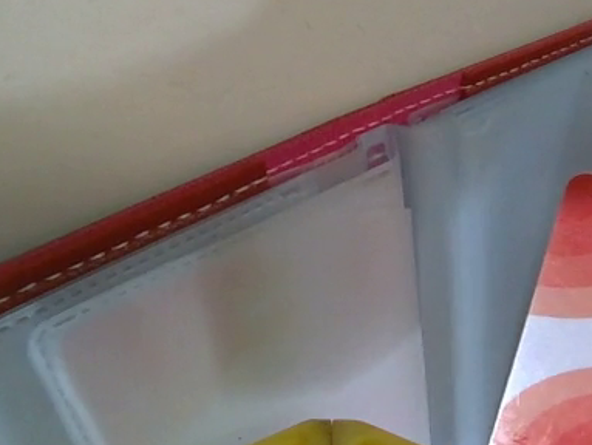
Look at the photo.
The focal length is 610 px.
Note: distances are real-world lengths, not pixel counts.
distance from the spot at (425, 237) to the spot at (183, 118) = 0.05 meters
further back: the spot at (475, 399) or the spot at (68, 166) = the spot at (475, 399)
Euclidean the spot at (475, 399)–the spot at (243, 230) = 0.08 meters
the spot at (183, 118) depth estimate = 0.08 meters
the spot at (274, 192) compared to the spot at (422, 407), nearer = the spot at (274, 192)
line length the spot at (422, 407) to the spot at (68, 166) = 0.09 meters
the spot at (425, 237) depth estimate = 0.11 meters
